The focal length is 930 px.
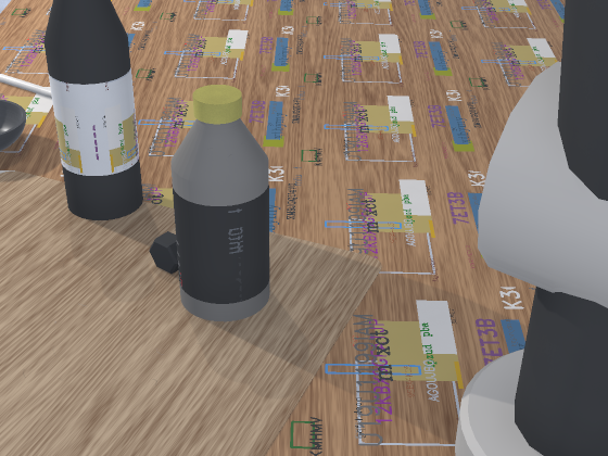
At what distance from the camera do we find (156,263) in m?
0.685

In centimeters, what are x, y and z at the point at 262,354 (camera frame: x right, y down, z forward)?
(-2.7, 8.2, 60.7)

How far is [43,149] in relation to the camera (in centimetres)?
84.5

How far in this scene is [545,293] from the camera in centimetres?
45.4

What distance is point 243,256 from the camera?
61.2 centimetres

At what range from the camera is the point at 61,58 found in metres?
0.675

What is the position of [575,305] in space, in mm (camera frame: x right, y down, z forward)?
(128, 36, 434)

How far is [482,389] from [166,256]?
258 millimetres

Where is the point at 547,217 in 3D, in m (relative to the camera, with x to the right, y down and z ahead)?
(0.107, -0.005, 0.409)

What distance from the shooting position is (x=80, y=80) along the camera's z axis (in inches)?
26.81

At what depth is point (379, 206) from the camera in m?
0.769

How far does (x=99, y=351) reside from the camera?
1.995ft

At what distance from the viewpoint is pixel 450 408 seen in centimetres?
56.6
